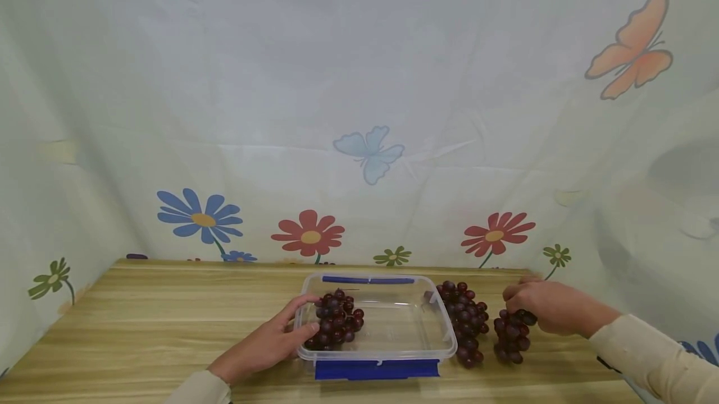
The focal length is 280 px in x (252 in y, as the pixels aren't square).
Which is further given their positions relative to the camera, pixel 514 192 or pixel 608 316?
pixel 514 192

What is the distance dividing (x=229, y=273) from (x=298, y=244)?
0.17 meters

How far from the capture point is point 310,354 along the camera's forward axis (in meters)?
0.39

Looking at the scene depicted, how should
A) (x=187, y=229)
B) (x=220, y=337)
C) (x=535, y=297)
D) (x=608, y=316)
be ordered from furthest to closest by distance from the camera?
(x=187, y=229) > (x=220, y=337) > (x=535, y=297) > (x=608, y=316)

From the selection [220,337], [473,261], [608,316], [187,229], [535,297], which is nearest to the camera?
[608,316]

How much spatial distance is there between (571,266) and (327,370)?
0.60m

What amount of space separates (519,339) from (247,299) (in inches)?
19.99

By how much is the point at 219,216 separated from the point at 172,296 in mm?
197

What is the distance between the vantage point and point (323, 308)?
502 millimetres

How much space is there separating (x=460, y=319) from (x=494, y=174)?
1.030ft

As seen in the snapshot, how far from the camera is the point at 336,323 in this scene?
466 mm

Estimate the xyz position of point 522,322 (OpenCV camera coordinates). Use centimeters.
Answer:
(26.3, 22.2, 46.4)

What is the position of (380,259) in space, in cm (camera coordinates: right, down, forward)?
(3.7, 15.2, 67.8)

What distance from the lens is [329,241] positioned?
2.000 feet

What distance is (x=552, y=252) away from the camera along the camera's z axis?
0.70 metres

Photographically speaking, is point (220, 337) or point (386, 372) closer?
point (386, 372)

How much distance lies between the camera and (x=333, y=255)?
654 millimetres

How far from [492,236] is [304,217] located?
0.44 metres

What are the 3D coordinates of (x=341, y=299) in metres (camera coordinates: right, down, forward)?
(-0.047, 0.200, 0.520)

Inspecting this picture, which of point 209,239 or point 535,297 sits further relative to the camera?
point 209,239

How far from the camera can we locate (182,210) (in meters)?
0.51

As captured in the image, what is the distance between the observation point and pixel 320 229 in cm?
57.5

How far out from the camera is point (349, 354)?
401 mm
